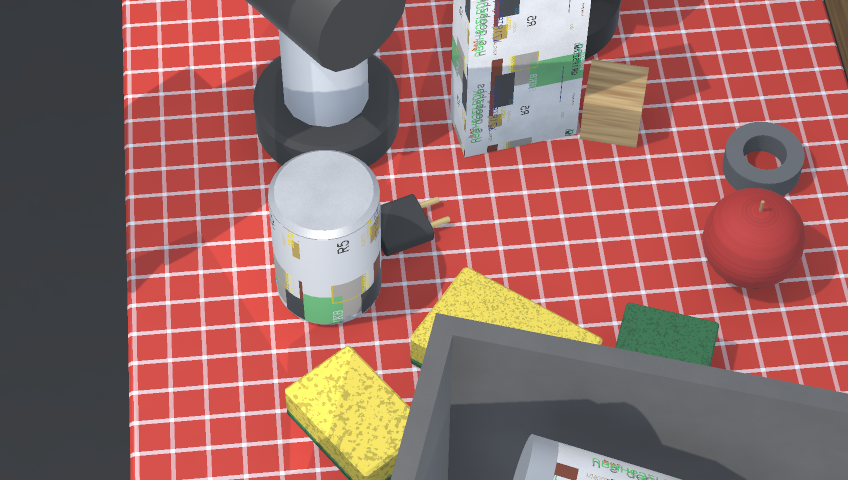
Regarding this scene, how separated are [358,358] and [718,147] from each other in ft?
1.097

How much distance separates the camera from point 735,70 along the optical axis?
4.930 feet

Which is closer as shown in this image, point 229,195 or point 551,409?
point 551,409

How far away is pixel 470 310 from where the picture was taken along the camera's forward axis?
1.336 meters

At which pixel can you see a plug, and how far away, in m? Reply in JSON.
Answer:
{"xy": [406, 224], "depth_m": 1.398}

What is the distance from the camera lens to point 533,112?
1.430m

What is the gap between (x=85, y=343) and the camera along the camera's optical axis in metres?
2.195

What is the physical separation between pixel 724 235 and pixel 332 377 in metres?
0.286

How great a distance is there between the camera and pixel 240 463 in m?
1.303

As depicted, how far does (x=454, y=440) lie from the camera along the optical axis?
3.927 feet

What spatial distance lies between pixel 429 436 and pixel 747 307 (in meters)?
0.376

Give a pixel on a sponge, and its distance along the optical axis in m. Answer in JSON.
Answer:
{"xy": [350, 415], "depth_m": 1.288}

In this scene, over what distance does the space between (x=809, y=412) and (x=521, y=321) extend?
29.1cm

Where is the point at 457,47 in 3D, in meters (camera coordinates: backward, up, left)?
(-1.390, 0.136, -0.024)

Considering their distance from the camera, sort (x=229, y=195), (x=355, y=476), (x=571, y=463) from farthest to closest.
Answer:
(x=229, y=195) → (x=355, y=476) → (x=571, y=463)

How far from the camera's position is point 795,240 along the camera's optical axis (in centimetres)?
134.6

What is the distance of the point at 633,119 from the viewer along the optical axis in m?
1.433

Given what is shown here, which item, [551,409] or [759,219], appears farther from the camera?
[759,219]

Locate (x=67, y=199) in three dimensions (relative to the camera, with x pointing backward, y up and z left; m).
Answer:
(-2.310, 0.048, 0.419)
